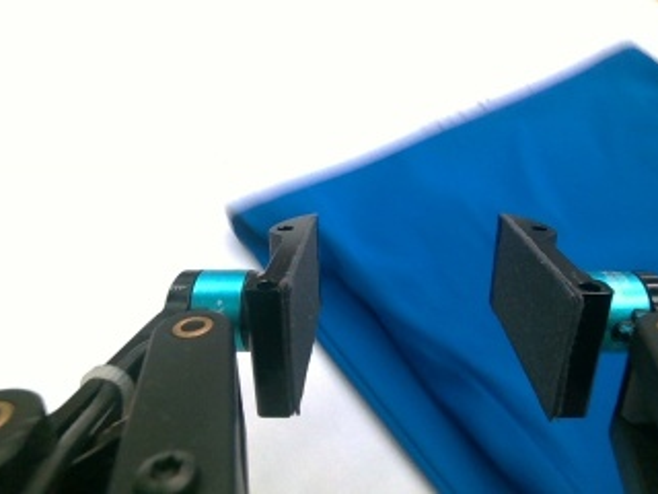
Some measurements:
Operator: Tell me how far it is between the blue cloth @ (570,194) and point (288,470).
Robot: approx. 20cm
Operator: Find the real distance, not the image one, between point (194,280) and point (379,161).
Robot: approx. 18cm
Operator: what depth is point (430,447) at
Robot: approx. 15cm
